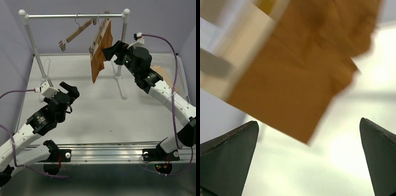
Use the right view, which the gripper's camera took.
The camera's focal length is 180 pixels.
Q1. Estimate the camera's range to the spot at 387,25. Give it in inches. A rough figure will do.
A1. Around 20 inches.

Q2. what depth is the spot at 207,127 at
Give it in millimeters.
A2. Depth: 703 millimeters.

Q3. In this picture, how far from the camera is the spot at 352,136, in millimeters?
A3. Roughly 437 millimeters from the viewpoint.

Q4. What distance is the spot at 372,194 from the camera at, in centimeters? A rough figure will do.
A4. Approximately 36 centimeters.

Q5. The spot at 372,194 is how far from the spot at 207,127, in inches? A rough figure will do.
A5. Looks like 24 inches.

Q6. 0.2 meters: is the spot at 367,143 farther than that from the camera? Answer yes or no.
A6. No

